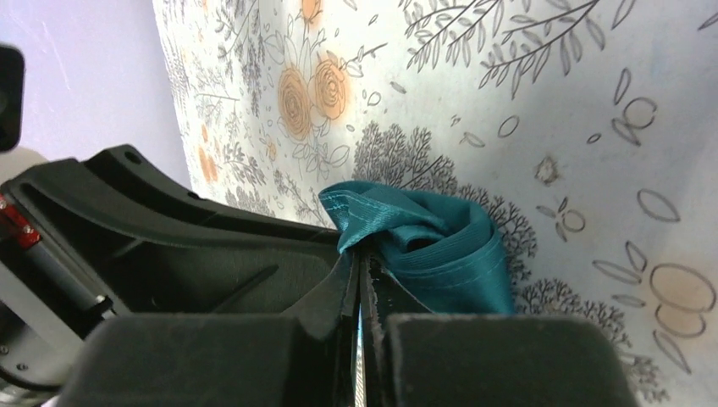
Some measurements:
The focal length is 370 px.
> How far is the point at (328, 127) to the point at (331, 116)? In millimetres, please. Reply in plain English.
About 7 millimeters apart.
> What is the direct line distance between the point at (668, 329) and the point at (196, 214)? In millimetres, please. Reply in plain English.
roughly 160 millimeters
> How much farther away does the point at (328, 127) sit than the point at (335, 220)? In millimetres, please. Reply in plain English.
28 millimeters.
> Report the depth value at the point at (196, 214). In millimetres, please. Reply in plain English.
Looks like 156 millimeters.
